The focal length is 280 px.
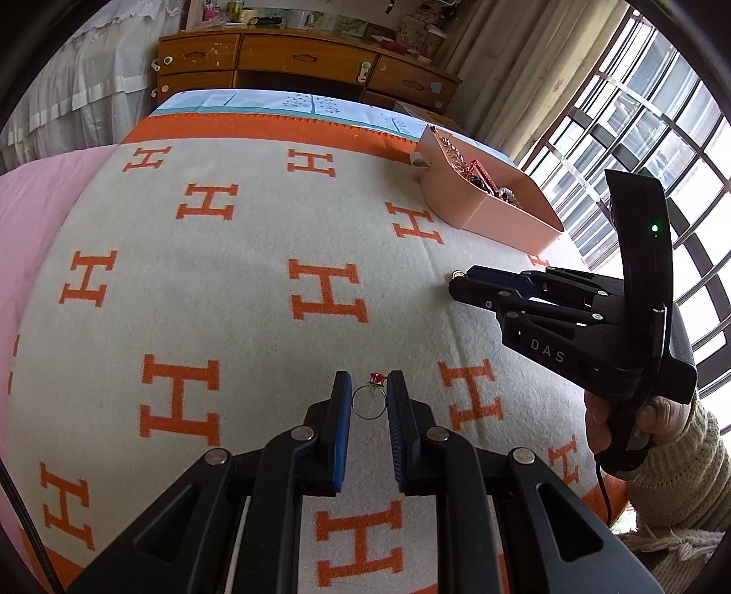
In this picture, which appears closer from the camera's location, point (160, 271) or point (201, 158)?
point (160, 271)

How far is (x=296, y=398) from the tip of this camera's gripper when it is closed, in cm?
3.6

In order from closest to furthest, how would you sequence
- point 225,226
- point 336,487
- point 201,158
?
point 336,487, point 225,226, point 201,158

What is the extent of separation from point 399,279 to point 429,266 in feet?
0.11

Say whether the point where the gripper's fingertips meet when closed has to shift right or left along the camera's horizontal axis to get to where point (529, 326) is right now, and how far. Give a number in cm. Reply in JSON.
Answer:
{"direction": "right", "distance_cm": 8.2}

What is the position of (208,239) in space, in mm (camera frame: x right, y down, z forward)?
(-105, -48, 166)

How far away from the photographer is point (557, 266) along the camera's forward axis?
302 millimetres

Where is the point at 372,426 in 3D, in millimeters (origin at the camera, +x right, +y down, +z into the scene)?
(4, 62, 140)

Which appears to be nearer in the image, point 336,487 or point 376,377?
point 336,487

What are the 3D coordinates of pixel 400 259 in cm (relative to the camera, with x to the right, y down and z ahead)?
(2.8, -3.8, 20.8)

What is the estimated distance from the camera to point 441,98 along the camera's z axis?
2.802 feet

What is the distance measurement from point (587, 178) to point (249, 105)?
2.997ft

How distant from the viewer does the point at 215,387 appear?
0.409 ft

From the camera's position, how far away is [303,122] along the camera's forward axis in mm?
286

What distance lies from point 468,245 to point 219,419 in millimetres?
245

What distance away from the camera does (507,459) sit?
0.07 meters

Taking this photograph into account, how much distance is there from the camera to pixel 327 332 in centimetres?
16.0

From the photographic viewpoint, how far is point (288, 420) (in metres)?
0.13

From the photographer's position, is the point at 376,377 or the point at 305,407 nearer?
the point at 305,407

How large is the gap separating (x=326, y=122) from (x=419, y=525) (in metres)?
0.41

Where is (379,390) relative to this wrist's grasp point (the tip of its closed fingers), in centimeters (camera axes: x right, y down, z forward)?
(0.9, 1.0, 2.1)

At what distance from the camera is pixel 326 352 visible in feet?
0.51

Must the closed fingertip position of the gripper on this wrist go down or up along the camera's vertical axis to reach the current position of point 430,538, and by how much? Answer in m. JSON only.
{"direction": "down", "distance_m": 0.091}

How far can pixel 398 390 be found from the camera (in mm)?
105

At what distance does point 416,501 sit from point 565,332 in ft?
0.39

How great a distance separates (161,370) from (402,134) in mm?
406

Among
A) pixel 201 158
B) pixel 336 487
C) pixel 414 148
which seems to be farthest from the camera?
pixel 414 148
